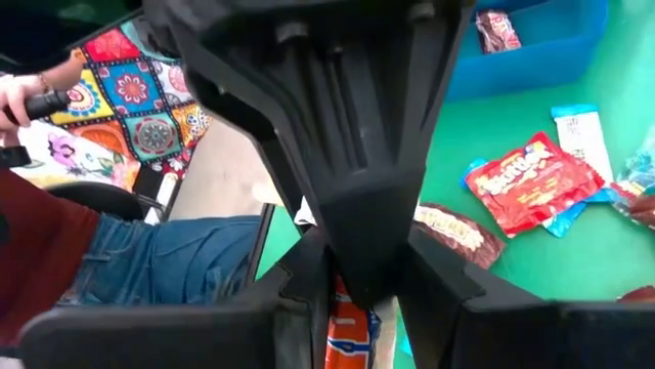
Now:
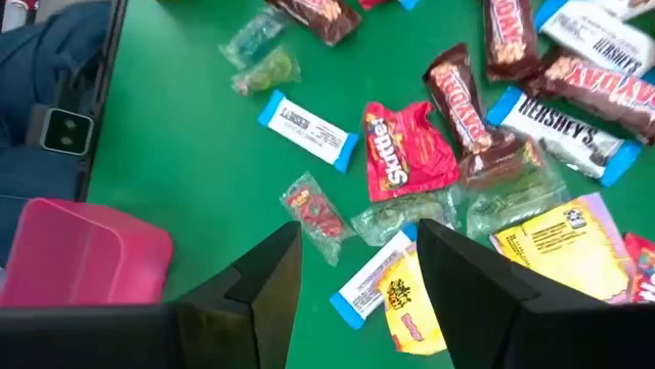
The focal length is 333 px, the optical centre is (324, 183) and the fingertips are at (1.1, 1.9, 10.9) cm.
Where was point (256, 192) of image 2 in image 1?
out of view
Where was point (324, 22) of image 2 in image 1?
[469, 252]
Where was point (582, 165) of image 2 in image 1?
out of view
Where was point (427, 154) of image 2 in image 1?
out of view
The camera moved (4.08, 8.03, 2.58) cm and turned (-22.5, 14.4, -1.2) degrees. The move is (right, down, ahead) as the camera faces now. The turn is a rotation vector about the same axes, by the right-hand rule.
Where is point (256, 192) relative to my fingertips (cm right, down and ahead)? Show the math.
Match in image 1: out of view, so can't triangulate
Depth ≈ 30.9 cm
Right of the camera = (x - centre x) * depth / focal length = (256 - 324) * 30.9 / 333 = -6.3 cm
Down from the camera = (y - centre y) * depth / focal length = (192 - 183) * 30.9 / 333 = 0.8 cm
Offset = (right, down, depth) - fingertips = (-6.3, 0.8, 30.9) - (1.1, 1.9, 10.9) = (-7.4, -1.1, 20.0) cm
Is that point where the fingertips would close? no
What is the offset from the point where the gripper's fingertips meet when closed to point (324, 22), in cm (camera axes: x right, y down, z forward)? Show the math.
Match in image 1: (469, 252)
Lens distortion: small
Without the rotation = (469, 252) rotated by (22.5, -14.4, 1.2) degrees = (376, 121)
Parallax in y = 121 - 22 = 99 px
Pixels from centre = 121 - 183 = -62 px
Depth = (focal length * move down - pixels from centre * move ahead) / parallax = (333 * 8.03 - (-62) * 2.58) / 99 = (2673.99 - (-159.96)) / 99 = 2833.95 / 99 = 28.6 cm
Right of the camera ≈ 0.0 cm
Down from the camera ≈ -14.0 cm
Offset = (right, down, depth) - fingertips = (0.0, -14.0, 28.6) - (1.1, 1.9, 10.9) = (-1.1, -15.9, 17.7) cm
Is that point where the fingertips would close? no
